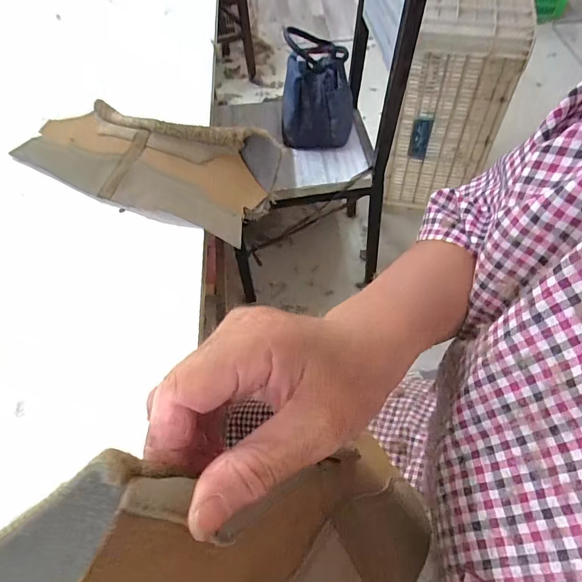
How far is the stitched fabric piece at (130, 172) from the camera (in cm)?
52.7
